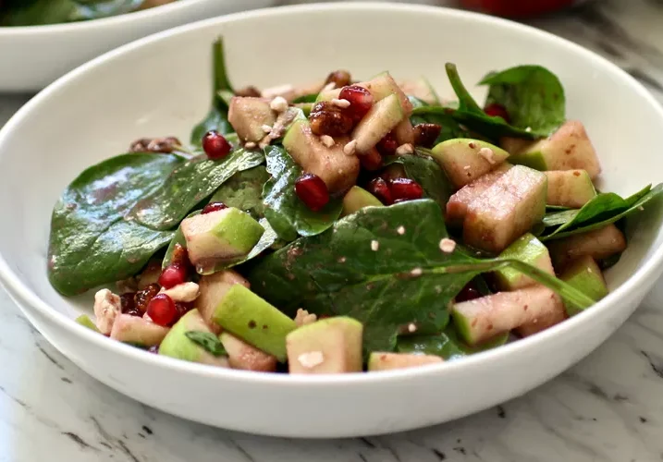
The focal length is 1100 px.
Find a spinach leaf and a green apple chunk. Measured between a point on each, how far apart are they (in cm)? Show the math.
Spinach leaf: pixel (381, 272), depth ≈ 25.9 cm
Green apple chunk: pixel (503, 312), depth ≈ 25.8 cm
Gap in the image plane ≈ 3.0 cm
Depth gap = 25.9 - 25.8 = 0.1 cm
Total distance = sqrt(gap in the image plane^2 + depth gap^2) = sqrt(3.0^2 + 0.1^2) = 3.0 cm
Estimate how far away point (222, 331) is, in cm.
26.2
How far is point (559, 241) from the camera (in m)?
0.283
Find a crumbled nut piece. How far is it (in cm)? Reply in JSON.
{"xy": [330, 120], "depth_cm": 28.2}
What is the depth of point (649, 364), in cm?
27.7
